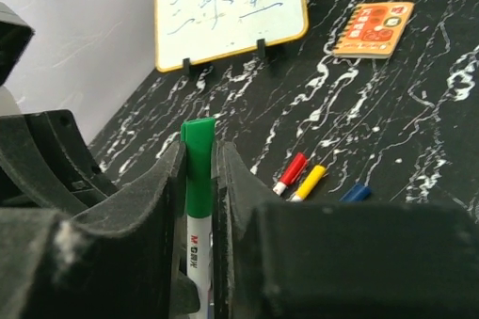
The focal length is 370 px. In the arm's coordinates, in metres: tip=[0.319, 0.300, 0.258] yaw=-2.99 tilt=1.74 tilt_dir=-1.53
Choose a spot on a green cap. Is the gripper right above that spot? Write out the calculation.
Green cap: pixel (198, 165)
Spot straight below the gripper: (200, 148)
Offset right in the image ≈ -0.003 m
Offset up in the image ≈ -0.006 m
Image right, in the arm's axes = (cos(yaw), sin(yaw)) = (cos(-2.99), sin(-2.99)) = (-0.989, -0.151)
Image up, in the arm's axes = (-sin(yaw), cos(yaw)) = (0.151, -0.989)
Move = offset right * image right + offset up * image up = -0.003 * (-0.989, -0.151) + (-0.006) * (0.151, -0.989) = (0.002, 0.006) m
Goal = tip + move = (0.319, 0.300) + (0.002, 0.006) = (0.321, 0.306) m
Length of the move = sqrt(0.002^2 + 0.006^2) = 0.006 m
Lined up (within 0.02 m)? 0.006 < 0.02, so yes
